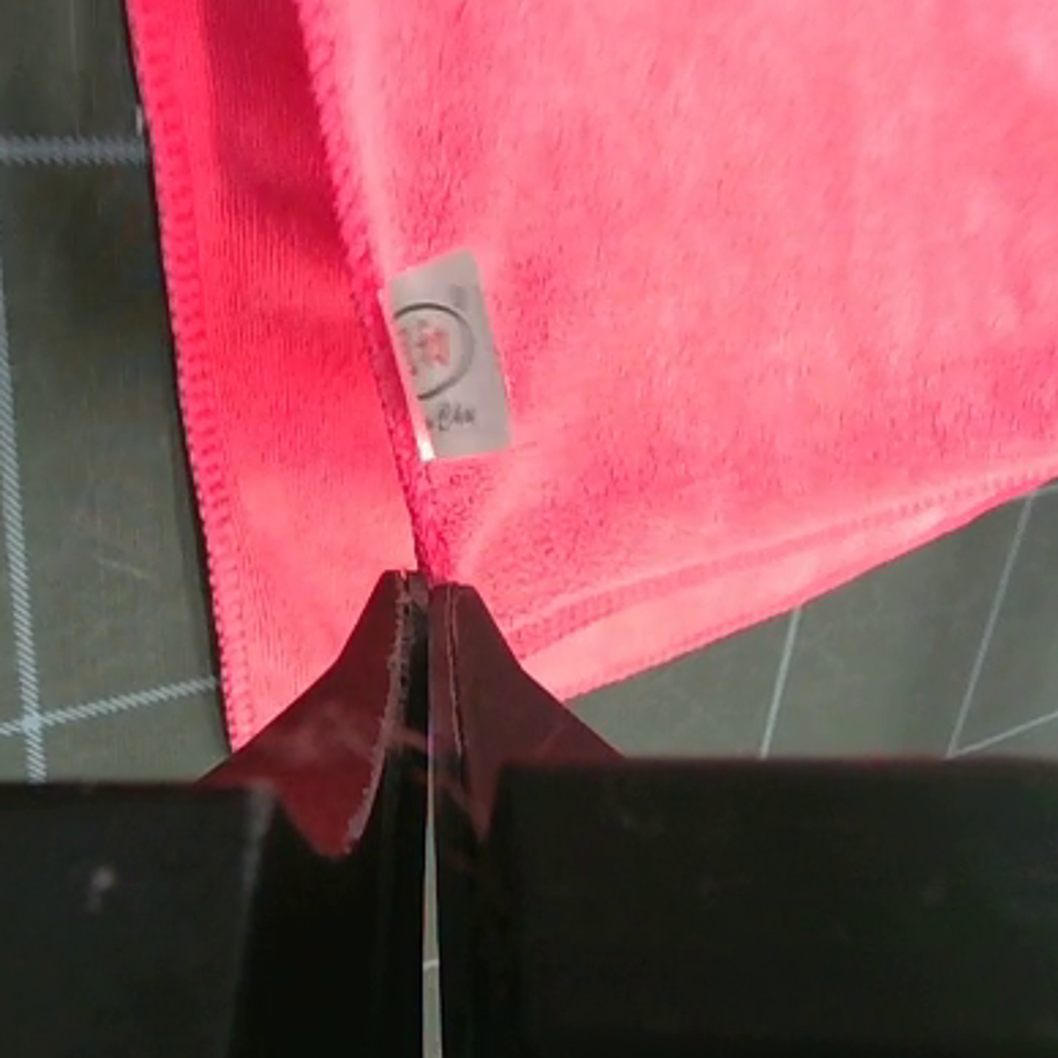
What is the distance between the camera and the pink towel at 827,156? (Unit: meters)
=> 0.230 m
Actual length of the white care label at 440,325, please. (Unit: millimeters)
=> 36 mm
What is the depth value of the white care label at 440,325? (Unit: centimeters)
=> 19.8 cm
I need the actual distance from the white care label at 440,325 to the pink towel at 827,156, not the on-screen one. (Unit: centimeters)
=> 9.8 cm
